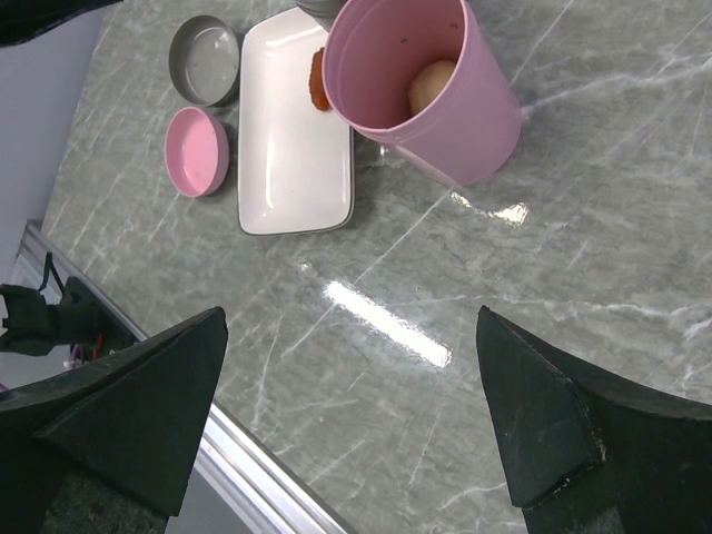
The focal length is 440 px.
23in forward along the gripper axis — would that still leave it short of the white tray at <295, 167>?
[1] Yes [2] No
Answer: [2]
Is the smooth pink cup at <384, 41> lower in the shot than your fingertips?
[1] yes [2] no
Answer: [2]
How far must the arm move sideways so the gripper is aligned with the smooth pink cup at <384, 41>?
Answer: Right 1.9cm.
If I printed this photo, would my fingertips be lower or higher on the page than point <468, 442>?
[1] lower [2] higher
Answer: [2]
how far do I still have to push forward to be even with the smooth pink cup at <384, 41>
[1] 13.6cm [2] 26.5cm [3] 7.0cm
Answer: [2]
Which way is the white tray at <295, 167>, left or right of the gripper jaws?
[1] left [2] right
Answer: [1]
